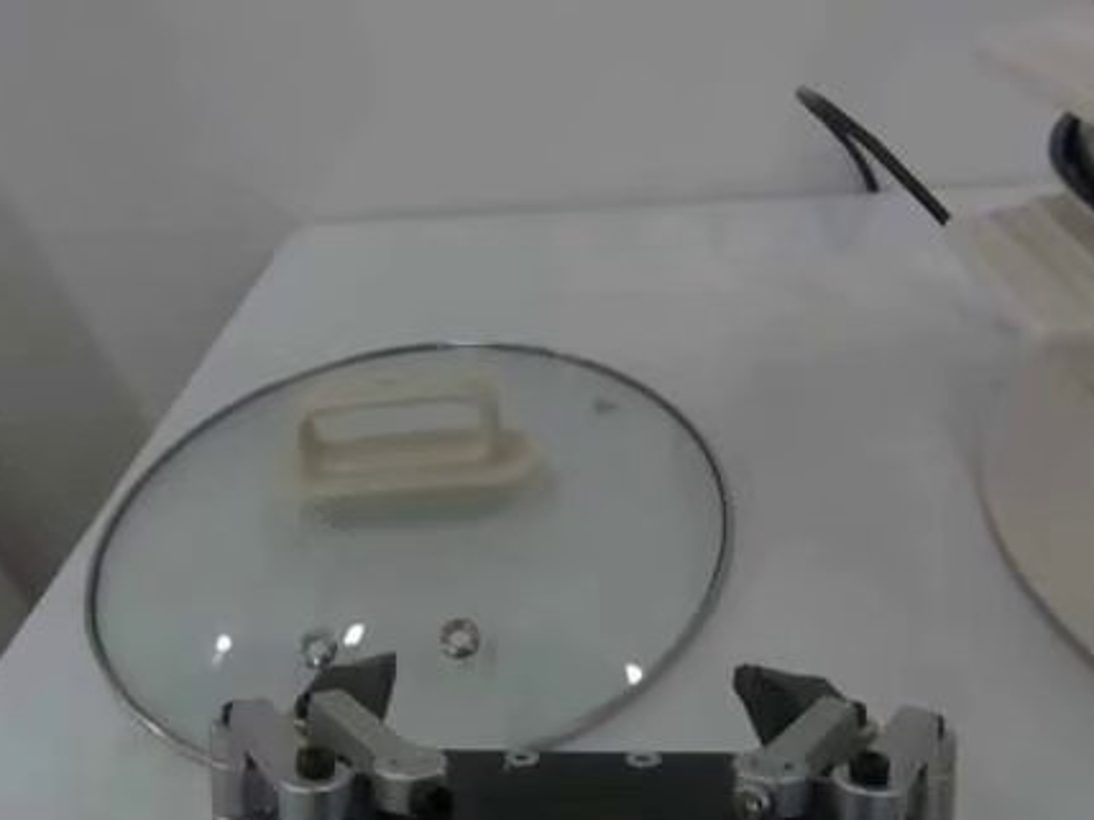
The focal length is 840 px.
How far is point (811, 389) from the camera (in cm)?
43.9
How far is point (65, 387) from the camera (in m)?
0.766
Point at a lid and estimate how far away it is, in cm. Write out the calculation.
Position in the image: (448, 507)
Endpoints: (96, 558), (730, 538)
Span in pixels = √((730 − 96)² + (558 − 538)²) = 634 px
True span ≈ 27.4 cm
Distance = focal length × true span / span in pixels = 840 × 27.4 / 634 = 36.3 cm
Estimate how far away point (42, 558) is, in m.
0.924
